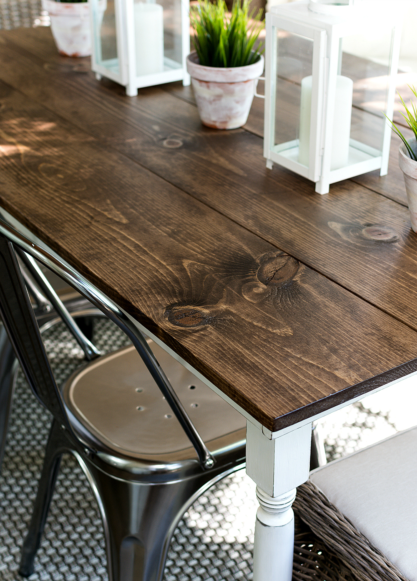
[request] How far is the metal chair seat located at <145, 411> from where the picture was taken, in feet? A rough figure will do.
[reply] 6 ft
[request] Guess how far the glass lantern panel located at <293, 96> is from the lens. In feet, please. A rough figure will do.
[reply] 6 ft
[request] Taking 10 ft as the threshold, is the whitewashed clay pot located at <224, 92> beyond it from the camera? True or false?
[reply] False
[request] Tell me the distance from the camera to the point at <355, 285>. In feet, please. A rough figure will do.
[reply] 5 ft
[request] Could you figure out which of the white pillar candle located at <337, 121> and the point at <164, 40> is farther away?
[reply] The point at <164, 40>
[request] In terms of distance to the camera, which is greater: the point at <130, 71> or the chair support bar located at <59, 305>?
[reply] The point at <130, 71>
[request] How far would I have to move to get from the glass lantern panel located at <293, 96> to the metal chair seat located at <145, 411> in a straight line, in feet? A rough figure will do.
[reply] 2 ft
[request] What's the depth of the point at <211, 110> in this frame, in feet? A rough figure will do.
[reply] 7 ft
